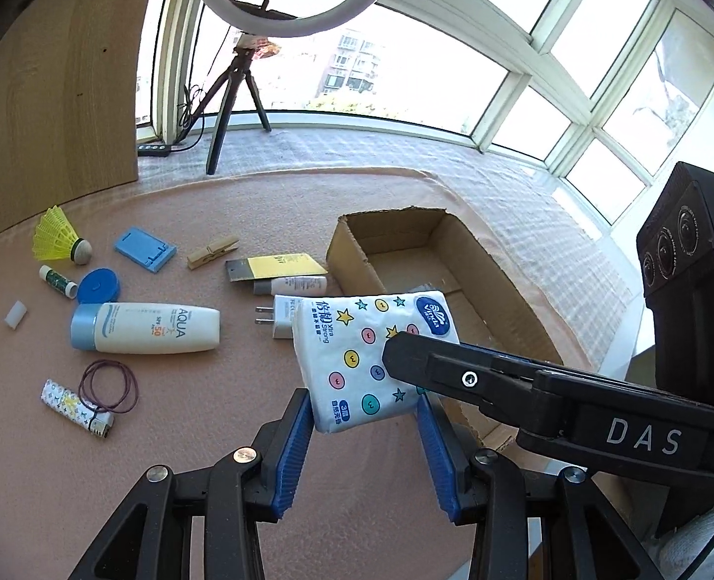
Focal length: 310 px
Camera-to-point x=333, y=514 range?
1) 18.4 centimeters
2) 10.0 centimeters
=> 1
Find the distance between the sunscreen bottle at pixel x=146, y=327 and the pink tabletop at pixel x=191, y=455.
1) 5.2 centimeters
2) 10.6 centimeters
=> 2
Tell me the distance from the viewpoint to the sunscreen bottle at pixel x=146, y=327.
1) 20.2 centimeters
2) 36.6 centimeters
3) 66.1 centimeters
4) 11.2 centimeters
=> 1
Determine whether point x=309, y=388 or the pink tabletop at pixel x=191, y=455 is closer to the camera.
1) point x=309, y=388
2) the pink tabletop at pixel x=191, y=455
=> 1
Depth ordering question: point x=367, y=142 in front of point x=596, y=153 relative to the camera?
1) Yes
2) No
=> 1
Tell me the distance between the camera and point x=292, y=460.
1) 7.8 centimeters
2) 3.7 centimeters
=> 1
